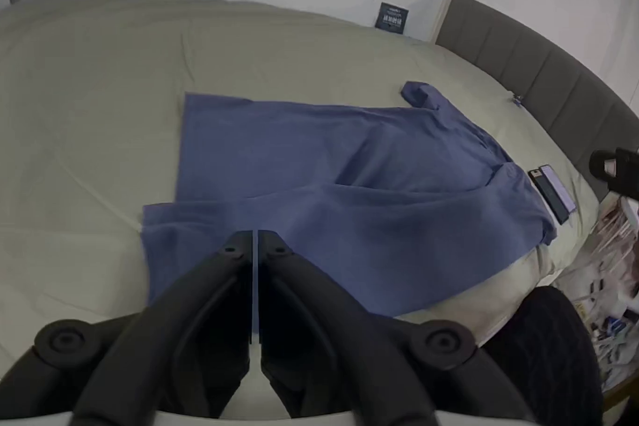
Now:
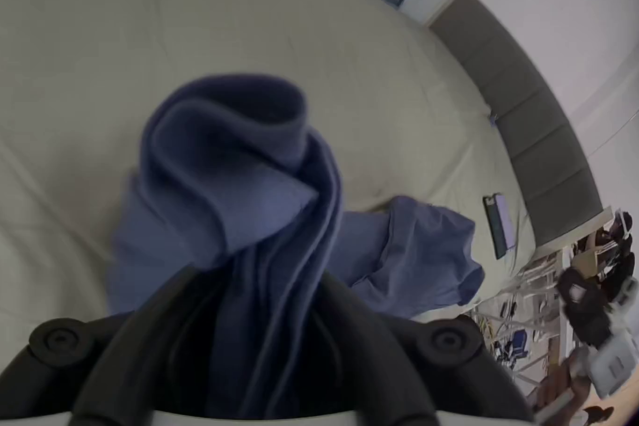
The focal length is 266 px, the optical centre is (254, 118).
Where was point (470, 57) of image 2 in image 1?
[479, 53]
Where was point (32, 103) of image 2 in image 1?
[99, 148]
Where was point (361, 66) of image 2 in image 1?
[375, 86]
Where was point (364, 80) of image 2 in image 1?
[379, 97]
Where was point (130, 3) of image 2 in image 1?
[166, 72]
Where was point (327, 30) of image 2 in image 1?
[336, 65]
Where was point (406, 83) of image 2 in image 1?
hidden
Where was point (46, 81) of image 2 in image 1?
[109, 132]
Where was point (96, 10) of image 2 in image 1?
[140, 80]
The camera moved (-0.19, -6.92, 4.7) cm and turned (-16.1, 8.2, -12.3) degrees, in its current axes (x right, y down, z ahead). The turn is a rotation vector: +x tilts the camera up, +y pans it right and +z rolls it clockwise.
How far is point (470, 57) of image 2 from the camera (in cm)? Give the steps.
Same point in image 1: (479, 53)
Lens distortion: too large to triangulate
Estimated depth: about 86.9 cm
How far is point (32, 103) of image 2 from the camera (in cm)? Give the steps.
Same point in image 1: (99, 148)
Lens distortion: too large to triangulate
Estimated depth: about 20.3 cm
